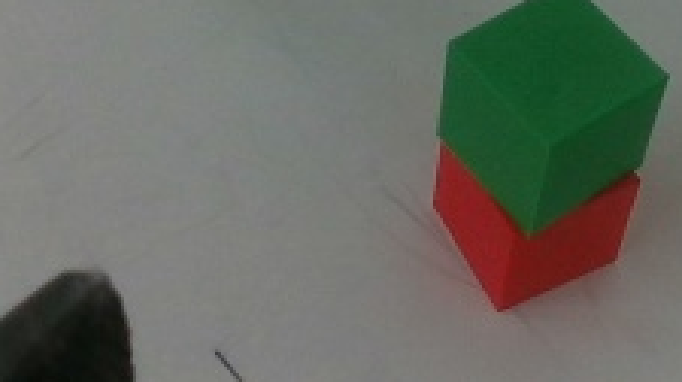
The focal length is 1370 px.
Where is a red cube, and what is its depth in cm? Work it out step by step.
Pixel: (525, 262)
Edge pixels: (445, 223), (616, 248)
Size in pixels = sqrt((616 - 445)**2 + (248 - 223)**2) = 173 px
Actual size ~ 6.1 cm
Distance = focal length * actual size / size in pixels = 1370 * 6.1 / 173 = 48.3 cm
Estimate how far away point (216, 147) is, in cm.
51.0
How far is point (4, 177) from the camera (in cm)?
49.1
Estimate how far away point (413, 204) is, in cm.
50.0
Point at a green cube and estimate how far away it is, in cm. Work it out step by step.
Pixel: (553, 86)
Edge pixels: (480, 24), (617, 178)
Size in pixels = sqrt((617 - 480)**2 + (178 - 24)**2) = 206 px
Actual size ~ 6.8 cm
Distance = focal length * actual size / size in pixels = 1370 * 6.8 / 206 = 45.2 cm
